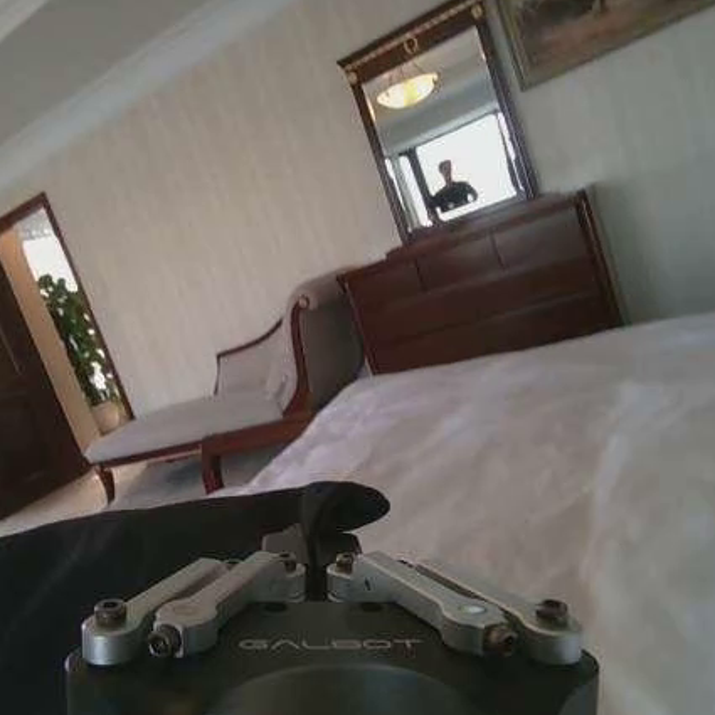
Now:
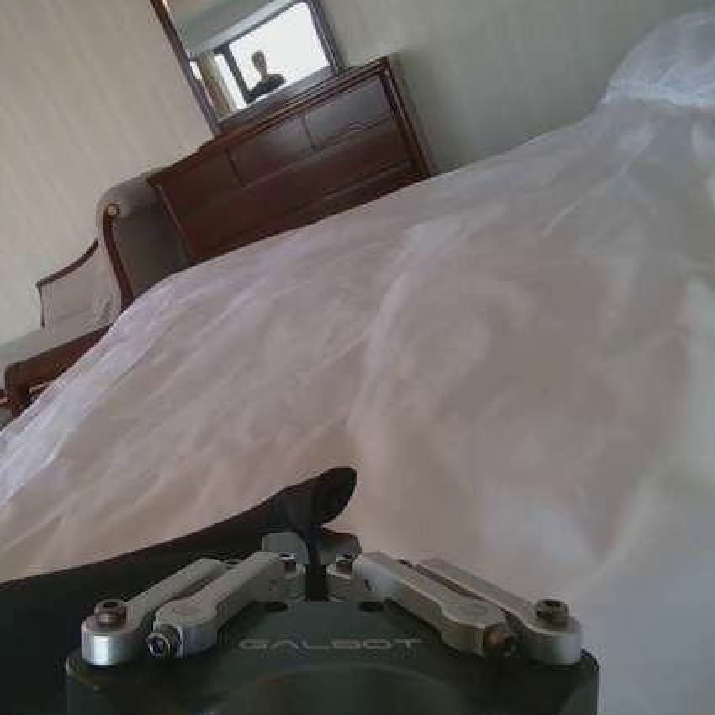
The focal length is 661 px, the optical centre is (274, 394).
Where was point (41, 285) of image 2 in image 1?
[220, 356]
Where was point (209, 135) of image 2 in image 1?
[398, 241]
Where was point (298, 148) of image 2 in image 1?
[485, 264]
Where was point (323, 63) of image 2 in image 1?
[514, 182]
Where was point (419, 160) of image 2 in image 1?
[607, 290]
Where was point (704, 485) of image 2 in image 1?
out of view
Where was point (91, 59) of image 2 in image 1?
[301, 166]
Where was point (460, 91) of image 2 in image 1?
[656, 224]
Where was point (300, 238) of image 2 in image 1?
[501, 368]
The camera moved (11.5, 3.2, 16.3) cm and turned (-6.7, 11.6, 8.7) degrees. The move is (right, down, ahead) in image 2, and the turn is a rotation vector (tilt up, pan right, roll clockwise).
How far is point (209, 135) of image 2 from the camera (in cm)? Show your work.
In image 1: (398, 241)
Lens distortion: small
With the camera's turn undone = (398, 241) rotated by (6.7, -11.6, -8.7) degrees = (234, 152)
Shift in x = 234 - 209 = 25 px
Pixels from centre = 234 - 274 = -40 px
Depth = (focal length * move right - pixels from centre * move ahead) / shift = (661 * 11.5 - (-40) * 16.3) / 25 = (7601.5 - (-652)) / 25 = 8253.5 / 25 = 330.1 cm
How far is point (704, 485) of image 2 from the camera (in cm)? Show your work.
In image 1: out of view, so can't triangulate
Depth ≈ 29.2 cm
